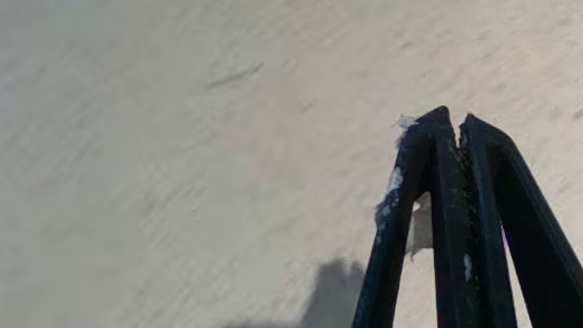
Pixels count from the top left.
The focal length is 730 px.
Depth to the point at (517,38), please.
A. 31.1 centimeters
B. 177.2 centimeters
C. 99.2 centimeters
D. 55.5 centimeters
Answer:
A.
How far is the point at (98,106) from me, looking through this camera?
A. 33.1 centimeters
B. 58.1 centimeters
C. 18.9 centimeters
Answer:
A.
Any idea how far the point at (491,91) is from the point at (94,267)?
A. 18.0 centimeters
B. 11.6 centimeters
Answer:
A.
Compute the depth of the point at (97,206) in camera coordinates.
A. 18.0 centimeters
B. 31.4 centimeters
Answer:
B.
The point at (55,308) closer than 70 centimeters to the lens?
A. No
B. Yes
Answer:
B.
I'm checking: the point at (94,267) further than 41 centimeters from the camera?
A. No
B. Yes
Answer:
A.
